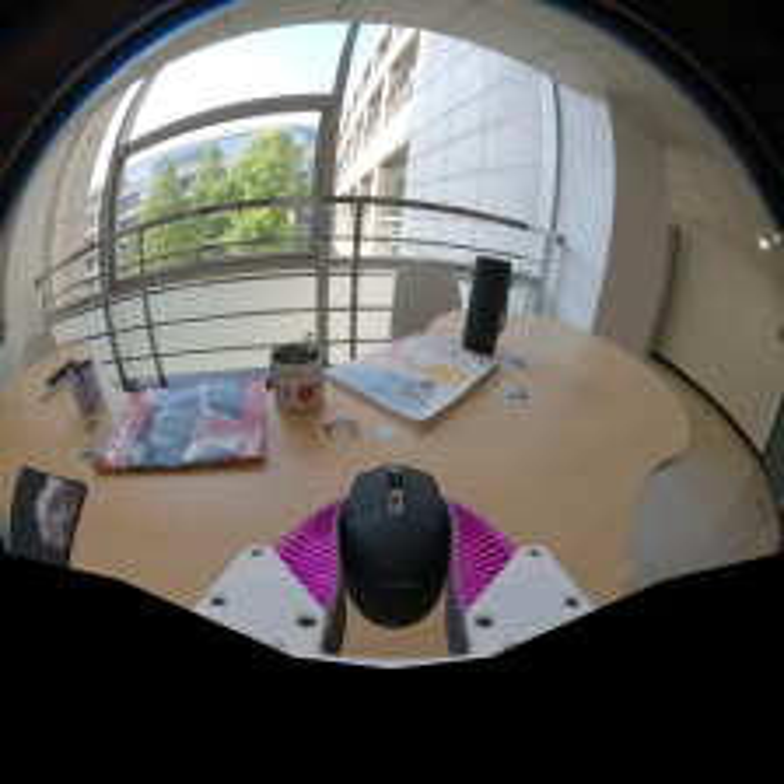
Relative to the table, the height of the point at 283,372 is 71 mm.
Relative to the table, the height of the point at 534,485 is 0 mm.
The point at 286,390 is 44 mm above the table.
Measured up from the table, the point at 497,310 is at 100 mm.
